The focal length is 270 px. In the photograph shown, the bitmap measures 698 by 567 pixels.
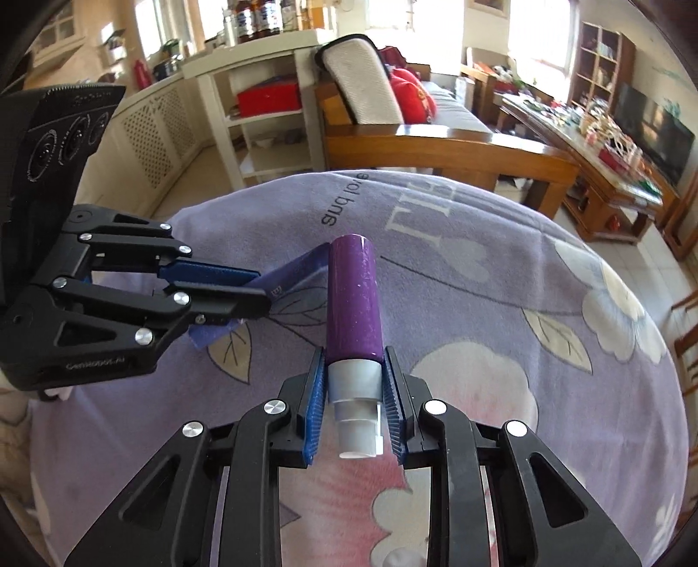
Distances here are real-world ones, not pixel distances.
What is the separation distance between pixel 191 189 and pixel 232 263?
79.61 inches

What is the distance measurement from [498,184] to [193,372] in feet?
3.278

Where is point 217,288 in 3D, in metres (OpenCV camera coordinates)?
(-0.063, -0.002, 0.119)

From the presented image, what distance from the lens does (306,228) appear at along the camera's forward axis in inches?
7.27

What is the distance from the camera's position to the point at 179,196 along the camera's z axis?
1650 millimetres

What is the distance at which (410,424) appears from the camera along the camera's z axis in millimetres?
72

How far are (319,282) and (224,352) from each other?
70mm

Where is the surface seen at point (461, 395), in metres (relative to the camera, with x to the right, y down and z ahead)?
(0.055, 0.050, 0.118)

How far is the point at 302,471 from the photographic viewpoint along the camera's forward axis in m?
0.103

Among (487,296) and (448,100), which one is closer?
(487,296)

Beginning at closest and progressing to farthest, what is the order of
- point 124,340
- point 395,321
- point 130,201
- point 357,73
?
point 124,340
point 395,321
point 357,73
point 130,201

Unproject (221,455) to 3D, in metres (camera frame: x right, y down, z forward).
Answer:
(-0.036, 0.046, 0.060)

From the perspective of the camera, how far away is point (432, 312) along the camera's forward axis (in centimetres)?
14.5

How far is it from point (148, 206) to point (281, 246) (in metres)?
2.083

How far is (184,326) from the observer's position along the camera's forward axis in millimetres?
103

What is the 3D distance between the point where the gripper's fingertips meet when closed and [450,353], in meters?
0.051

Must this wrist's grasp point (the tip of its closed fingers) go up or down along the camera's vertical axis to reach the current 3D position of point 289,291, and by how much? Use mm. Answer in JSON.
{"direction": "up", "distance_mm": 38}

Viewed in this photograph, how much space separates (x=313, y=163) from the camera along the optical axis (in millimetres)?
923

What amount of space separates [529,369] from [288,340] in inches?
5.31

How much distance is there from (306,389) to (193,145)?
2.800 meters

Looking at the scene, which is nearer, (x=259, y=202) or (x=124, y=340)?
(x=124, y=340)

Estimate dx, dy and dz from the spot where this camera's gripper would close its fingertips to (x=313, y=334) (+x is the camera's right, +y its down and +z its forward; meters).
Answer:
(-0.020, -0.015, 0.015)

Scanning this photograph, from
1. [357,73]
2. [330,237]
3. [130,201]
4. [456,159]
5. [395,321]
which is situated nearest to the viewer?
[395,321]

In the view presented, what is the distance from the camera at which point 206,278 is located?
13.3 cm

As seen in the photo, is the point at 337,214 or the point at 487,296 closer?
the point at 487,296

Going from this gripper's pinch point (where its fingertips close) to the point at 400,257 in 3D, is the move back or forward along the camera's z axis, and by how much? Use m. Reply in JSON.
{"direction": "forward", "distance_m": 0.038}

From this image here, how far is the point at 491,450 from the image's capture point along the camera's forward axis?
0.060 m
